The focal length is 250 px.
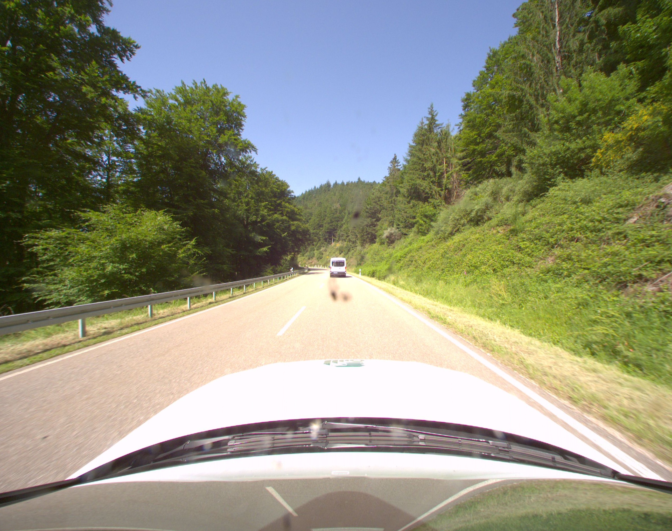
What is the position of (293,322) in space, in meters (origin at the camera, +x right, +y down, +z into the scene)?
(-1.28, 1.56, 6.83)

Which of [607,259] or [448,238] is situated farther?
[448,238]

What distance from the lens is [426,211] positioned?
32.1 metres

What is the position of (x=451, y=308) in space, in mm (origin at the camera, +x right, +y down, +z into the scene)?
(3975, 1563, 9040)

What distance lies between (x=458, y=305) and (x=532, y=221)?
703 cm

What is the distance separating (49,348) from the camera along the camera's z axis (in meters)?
4.89

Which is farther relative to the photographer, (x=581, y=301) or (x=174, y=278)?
(x=174, y=278)

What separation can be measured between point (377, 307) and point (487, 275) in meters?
5.81

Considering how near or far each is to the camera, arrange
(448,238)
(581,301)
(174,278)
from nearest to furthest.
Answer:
(581,301) → (174,278) → (448,238)

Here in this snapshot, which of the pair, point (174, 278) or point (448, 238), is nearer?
point (174, 278)

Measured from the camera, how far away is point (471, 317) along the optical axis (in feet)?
23.9

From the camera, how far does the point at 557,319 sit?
21.1ft

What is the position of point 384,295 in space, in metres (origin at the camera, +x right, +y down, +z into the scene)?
(2.20, 1.56, 12.75)

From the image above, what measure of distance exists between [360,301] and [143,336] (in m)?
7.24

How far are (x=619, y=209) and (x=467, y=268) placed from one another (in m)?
6.01

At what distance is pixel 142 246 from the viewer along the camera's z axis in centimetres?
1340

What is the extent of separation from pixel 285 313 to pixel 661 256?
955 centimetres

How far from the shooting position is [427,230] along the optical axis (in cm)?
3409

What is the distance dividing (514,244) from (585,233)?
11.9 feet

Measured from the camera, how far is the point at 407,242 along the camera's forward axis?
34.6m

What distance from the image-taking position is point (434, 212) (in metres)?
31.3

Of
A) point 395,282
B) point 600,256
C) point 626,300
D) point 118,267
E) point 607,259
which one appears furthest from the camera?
point 395,282

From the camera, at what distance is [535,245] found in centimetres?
1035
